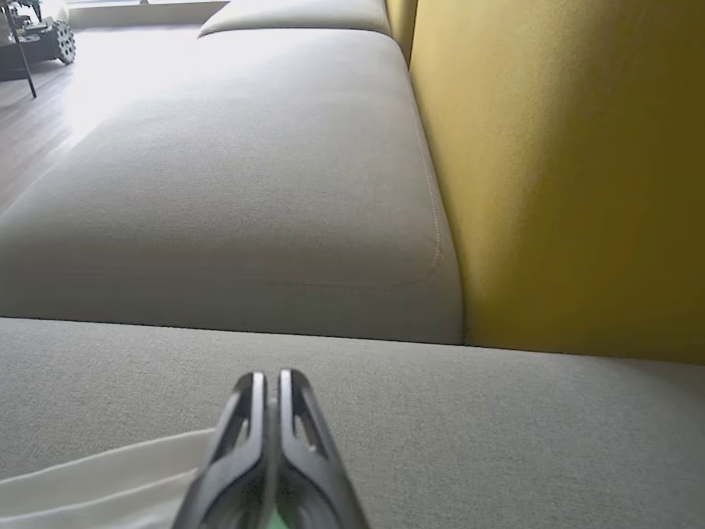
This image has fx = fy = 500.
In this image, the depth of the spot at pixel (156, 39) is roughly two hundred seventy-three centimetres.
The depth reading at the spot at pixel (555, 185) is forty-two centimetres.
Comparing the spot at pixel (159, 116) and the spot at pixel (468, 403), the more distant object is the spot at pixel (159, 116).
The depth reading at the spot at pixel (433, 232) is fifty-eight centimetres.
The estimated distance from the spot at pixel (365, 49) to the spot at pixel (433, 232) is seventy-three centimetres.
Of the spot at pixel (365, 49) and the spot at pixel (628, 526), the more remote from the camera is the spot at pixel (365, 49).
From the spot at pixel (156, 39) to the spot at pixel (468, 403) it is two hundred ninety-eight centimetres.
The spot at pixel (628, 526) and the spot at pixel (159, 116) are seventy-seven centimetres apart.
